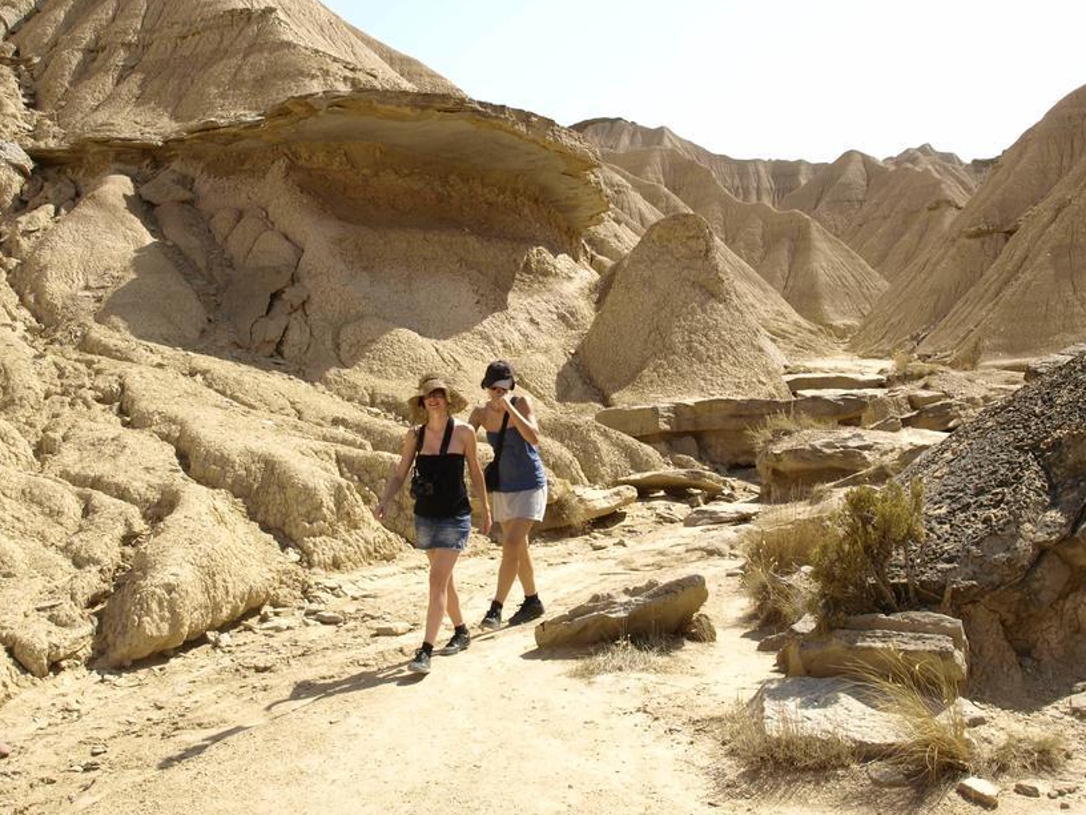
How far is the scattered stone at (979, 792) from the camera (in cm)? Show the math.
Endpoints: (956, 784), (999, 802)
Physical span ≈ 14.3 cm
Span in pixels = √((999 − 956)² + (802 − 784)²) = 47 px
Focal length ≈ 960 px
Distance from the camera = focal length × physical span / span in pixels = 960 × 14.3 / 47 = 292.1 cm
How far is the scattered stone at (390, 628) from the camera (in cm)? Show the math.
Endpoints: (373, 631), (413, 629)
Physical span ≈ 23.5 cm
Span in pixels = √((413 − 373)² + (631 − 629)²) = 40 px
Distance from the camera = focal length × physical span / span in pixels = 960 × 23.5 / 40 = 564.0 cm
